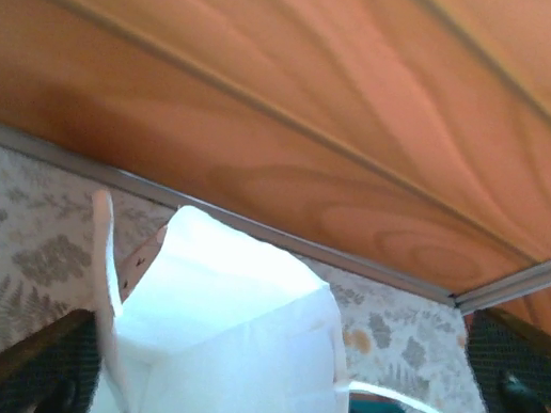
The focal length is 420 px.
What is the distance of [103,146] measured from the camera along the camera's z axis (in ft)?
1.71

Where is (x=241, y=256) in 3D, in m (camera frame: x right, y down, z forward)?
(-0.021, 0.031, 0.264)

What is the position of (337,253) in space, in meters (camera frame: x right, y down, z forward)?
(0.112, 0.084, 0.753)

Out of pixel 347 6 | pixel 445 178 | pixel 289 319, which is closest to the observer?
pixel 289 319

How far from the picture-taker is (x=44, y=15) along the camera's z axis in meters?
0.38

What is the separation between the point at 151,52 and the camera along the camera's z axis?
41.8cm

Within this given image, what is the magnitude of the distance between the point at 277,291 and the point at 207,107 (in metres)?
0.28

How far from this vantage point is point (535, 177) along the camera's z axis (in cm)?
62.6

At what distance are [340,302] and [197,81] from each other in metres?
0.42

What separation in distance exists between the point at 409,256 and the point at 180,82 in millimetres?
577

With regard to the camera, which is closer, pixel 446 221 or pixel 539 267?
pixel 446 221

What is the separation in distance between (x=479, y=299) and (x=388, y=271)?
0.28 meters

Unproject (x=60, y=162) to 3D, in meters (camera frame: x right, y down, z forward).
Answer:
(-0.256, -0.052, 0.492)

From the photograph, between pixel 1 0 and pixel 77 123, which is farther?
pixel 77 123

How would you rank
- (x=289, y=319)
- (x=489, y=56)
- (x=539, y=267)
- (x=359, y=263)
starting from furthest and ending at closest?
(x=539, y=267) > (x=359, y=263) > (x=489, y=56) > (x=289, y=319)

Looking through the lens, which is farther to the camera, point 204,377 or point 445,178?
point 445,178

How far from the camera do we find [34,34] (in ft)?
1.29

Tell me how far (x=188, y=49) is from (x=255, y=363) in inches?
12.04

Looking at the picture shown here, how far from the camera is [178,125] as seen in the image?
0.50 metres

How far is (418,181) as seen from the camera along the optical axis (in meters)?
0.63

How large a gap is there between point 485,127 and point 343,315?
0.35 m

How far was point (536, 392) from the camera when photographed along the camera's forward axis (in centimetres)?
7.3

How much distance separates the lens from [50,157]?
1.600 ft
